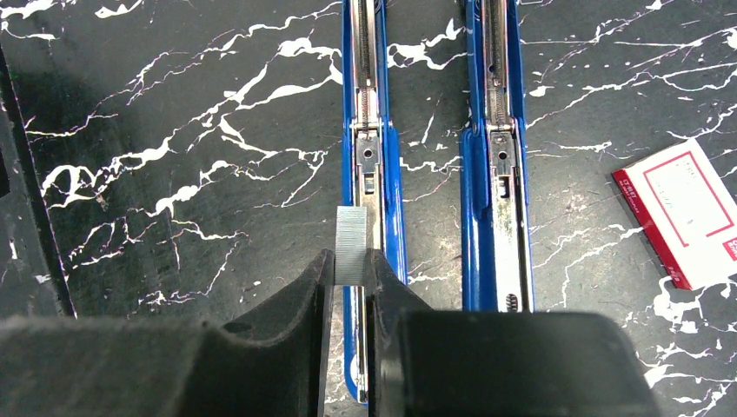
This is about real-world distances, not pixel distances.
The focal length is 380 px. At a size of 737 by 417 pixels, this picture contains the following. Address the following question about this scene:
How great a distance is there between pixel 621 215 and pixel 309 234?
171 mm

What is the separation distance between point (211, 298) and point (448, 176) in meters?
0.153

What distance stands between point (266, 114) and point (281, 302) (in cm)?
16.6

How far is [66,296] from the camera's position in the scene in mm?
232

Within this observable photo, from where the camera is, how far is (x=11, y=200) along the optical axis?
243 millimetres

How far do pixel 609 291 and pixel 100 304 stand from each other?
291 millimetres

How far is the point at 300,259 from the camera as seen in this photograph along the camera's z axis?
0.216m

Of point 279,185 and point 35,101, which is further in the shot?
point 35,101

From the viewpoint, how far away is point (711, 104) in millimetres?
203

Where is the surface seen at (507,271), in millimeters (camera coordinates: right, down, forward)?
(65, 28, 178)

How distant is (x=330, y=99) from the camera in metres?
0.225

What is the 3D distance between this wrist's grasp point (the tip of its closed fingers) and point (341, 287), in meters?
0.069

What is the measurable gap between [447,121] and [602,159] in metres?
0.087

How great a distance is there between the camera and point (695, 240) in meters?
0.186

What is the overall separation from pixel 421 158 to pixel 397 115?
0.029 m

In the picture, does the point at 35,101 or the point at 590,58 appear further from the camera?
the point at 35,101

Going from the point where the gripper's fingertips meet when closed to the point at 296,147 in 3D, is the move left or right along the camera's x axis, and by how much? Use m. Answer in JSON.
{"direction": "left", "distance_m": 0.035}

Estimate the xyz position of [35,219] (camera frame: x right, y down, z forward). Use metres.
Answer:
(-0.214, 0.005, 0.239)

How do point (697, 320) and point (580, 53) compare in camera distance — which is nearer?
point (697, 320)

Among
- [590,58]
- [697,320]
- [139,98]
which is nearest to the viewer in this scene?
[697,320]

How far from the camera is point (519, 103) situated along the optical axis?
0.616ft

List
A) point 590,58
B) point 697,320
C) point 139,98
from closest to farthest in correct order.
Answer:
point 697,320 < point 590,58 < point 139,98

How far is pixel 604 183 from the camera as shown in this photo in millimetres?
204

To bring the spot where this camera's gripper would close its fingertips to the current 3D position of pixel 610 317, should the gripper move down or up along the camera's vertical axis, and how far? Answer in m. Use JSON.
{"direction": "down", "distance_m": 0.038}

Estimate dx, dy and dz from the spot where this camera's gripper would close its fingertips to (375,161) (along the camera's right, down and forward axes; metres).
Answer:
(0.011, -0.043, 0.042)

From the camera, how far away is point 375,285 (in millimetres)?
102

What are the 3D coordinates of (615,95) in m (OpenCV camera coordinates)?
(0.138, -0.066, 0.209)
